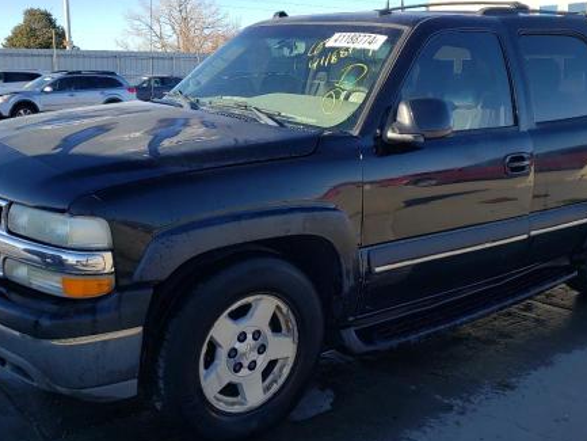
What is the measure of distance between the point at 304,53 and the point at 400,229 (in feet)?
3.81

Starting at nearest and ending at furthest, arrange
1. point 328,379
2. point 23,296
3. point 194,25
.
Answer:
point 23,296 → point 328,379 → point 194,25

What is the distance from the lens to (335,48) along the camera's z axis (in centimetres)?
361

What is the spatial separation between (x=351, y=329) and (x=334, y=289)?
0.23m

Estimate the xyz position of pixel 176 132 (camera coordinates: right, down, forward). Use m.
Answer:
(-0.54, -0.41, 3.09)

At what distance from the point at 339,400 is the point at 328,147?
4.36 feet

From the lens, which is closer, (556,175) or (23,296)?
(23,296)

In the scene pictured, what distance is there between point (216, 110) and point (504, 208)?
1717mm

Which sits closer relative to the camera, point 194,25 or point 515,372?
point 515,372

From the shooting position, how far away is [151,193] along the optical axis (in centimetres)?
255

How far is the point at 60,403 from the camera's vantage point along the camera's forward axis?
3.35m

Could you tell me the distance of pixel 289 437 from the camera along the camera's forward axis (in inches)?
124

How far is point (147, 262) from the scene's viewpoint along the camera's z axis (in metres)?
2.54

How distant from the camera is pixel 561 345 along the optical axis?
4.29m

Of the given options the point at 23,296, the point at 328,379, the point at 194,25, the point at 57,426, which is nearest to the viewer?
the point at 23,296

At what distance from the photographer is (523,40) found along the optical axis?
406cm

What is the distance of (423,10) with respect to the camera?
165 inches

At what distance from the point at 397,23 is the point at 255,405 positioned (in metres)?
2.07

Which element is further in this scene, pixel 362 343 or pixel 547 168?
pixel 547 168

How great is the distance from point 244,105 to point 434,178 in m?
1.08

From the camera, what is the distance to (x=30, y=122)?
3490mm

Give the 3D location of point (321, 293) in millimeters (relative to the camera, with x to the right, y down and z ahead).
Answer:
(136, 349, 3236)

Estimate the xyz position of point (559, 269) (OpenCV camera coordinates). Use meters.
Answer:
(1.79, 0.33, 4.56)
